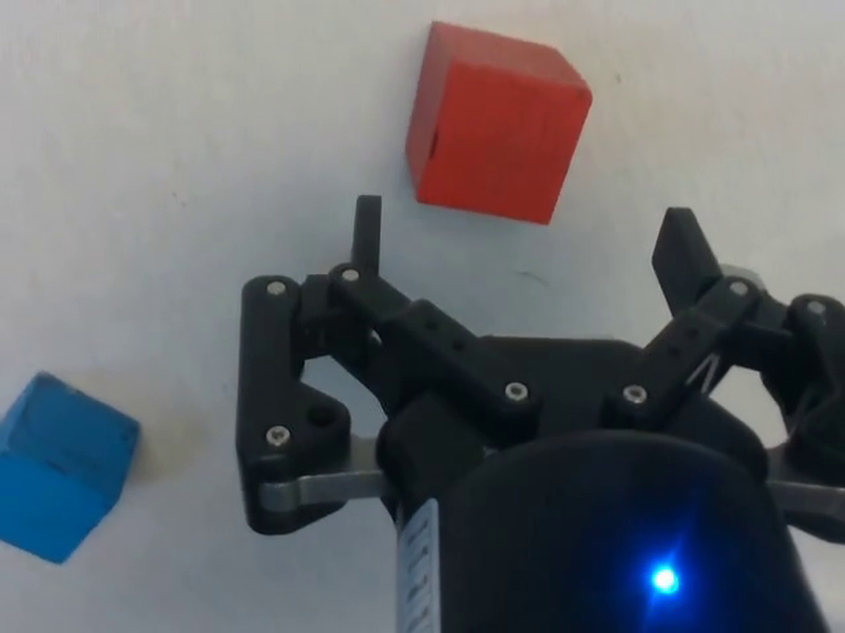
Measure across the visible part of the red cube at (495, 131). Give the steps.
Actual span ≈ 6.5 cm
Edges: (478, 212), (516, 39)
Span in the image = sqrt((516 - 478)^2 + (212 - 39)^2) = 177 px
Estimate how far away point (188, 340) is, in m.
0.35
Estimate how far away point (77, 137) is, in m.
0.30
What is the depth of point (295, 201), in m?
0.32
